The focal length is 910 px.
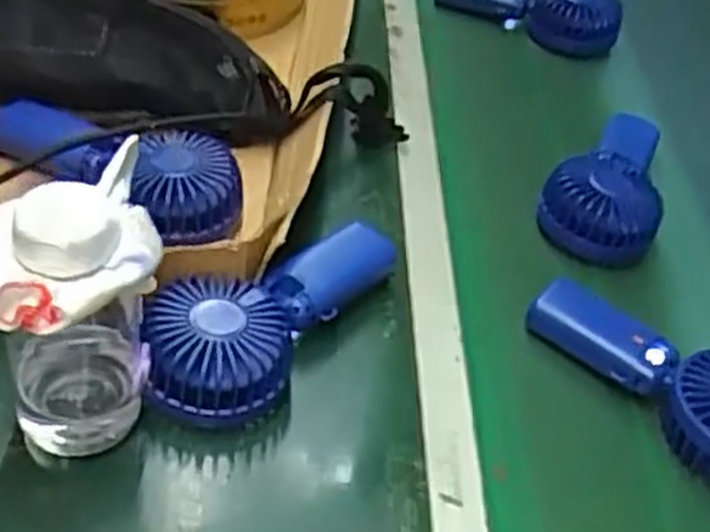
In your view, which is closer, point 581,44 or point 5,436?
point 5,436

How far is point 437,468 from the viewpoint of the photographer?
1.669 feet

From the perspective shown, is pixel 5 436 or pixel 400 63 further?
pixel 400 63

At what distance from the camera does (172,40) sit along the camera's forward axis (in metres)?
0.65

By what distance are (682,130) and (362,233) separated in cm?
48.1

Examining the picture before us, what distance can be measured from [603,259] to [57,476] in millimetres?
401

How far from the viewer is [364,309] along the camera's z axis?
0.57m

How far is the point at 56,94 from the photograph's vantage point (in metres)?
0.64

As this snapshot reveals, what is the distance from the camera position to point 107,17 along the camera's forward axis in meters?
0.63

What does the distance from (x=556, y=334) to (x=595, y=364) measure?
0.03 meters

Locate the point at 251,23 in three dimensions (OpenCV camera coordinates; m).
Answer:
(-0.088, -0.204, 0.763)

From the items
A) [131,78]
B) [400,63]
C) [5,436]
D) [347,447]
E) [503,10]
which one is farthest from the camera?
[503,10]

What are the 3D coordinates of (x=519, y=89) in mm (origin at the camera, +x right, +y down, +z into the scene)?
(170, -183, 943)

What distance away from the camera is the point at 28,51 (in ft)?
2.05

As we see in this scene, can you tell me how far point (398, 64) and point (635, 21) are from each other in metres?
0.30

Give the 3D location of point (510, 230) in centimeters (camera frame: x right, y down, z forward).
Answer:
(17.9, -4.2, 105.6)

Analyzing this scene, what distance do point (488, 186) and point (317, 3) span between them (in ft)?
0.96

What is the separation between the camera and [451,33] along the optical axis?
0.89 metres

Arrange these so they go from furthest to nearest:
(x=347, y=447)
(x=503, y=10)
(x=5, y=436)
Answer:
1. (x=503, y=10)
2. (x=347, y=447)
3. (x=5, y=436)

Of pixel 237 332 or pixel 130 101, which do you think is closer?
pixel 237 332

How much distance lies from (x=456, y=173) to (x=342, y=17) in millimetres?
238

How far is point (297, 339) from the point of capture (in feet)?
1.79

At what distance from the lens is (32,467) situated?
0.46m
